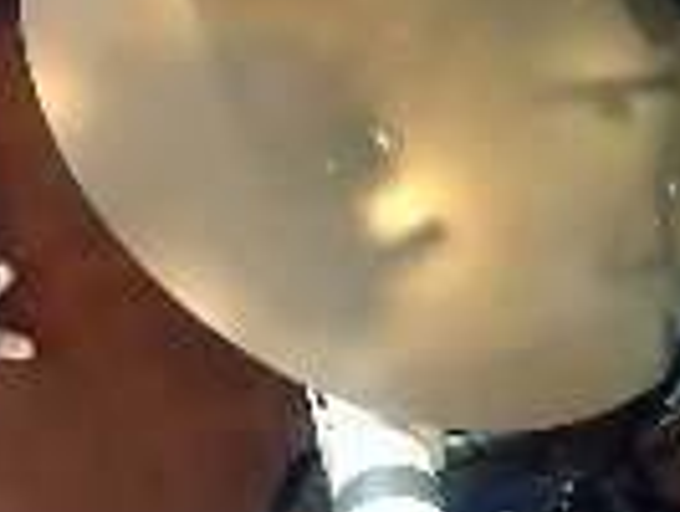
Who is nearer to the camera, the surface at (462, 355) or the surface at (135, 422)? The surface at (462, 355).
The surface at (278, 448) vs the surface at (48, 33): is the first one farther from the camera? Yes.
How far is the surface at (74, 453) from me, looking through this camera? Answer in mm. Write numbers in words. One thousand one hundred eighty-two millimetres.
